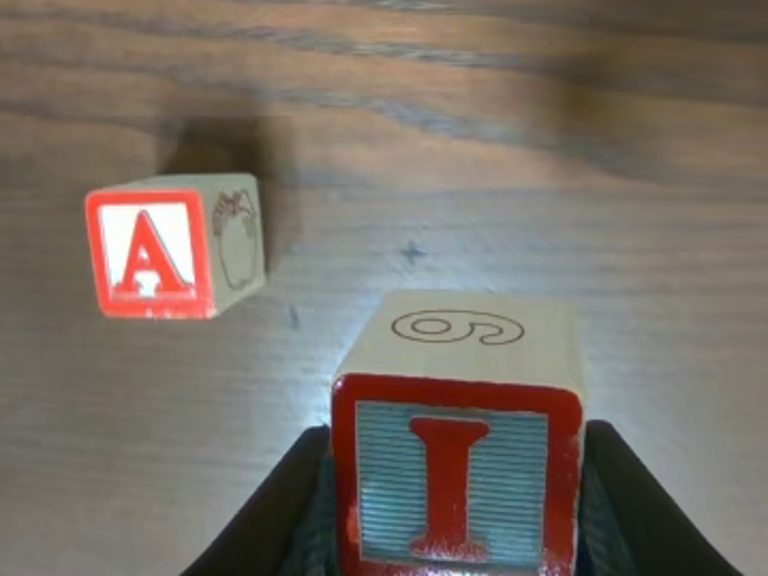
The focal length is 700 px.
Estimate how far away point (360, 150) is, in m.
0.178
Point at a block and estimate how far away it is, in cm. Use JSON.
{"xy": [458, 384], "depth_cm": 7.9}
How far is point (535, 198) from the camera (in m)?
0.173
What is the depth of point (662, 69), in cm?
16.2
